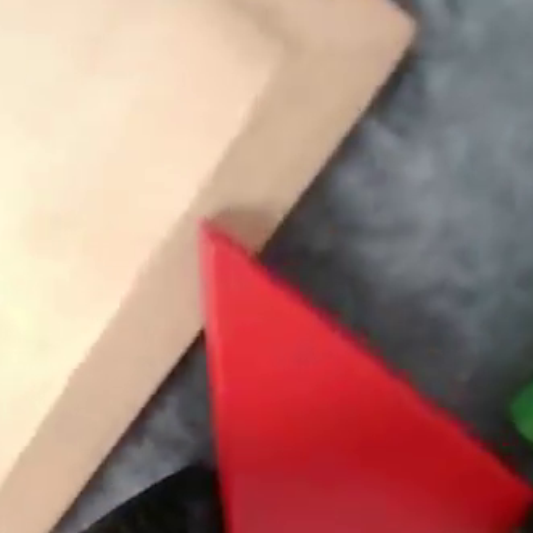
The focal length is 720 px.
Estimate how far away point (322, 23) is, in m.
0.084
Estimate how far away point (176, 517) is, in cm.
10.8
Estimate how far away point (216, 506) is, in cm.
11.1
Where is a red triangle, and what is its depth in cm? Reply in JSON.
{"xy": [363, 501], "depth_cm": 10.6}
